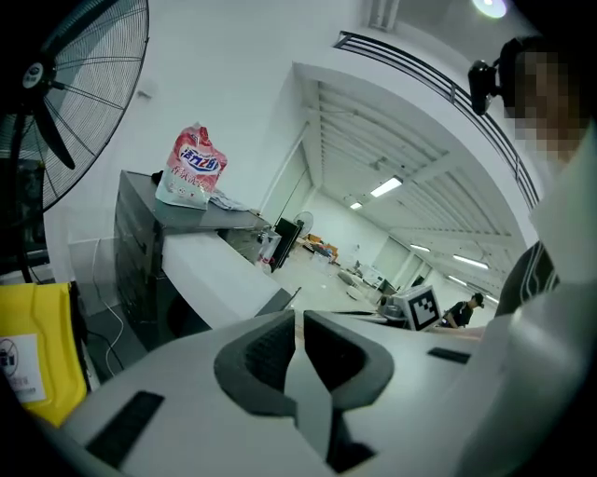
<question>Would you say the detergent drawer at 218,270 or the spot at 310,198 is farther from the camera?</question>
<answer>The spot at 310,198.</answer>
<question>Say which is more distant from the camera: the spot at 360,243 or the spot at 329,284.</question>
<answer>The spot at 360,243.</answer>
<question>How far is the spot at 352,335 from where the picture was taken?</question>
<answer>7cm.</answer>
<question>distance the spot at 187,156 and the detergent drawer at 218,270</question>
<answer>35cm.</answer>
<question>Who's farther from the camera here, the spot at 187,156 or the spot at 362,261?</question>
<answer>The spot at 362,261.</answer>
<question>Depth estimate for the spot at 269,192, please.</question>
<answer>222cm.</answer>
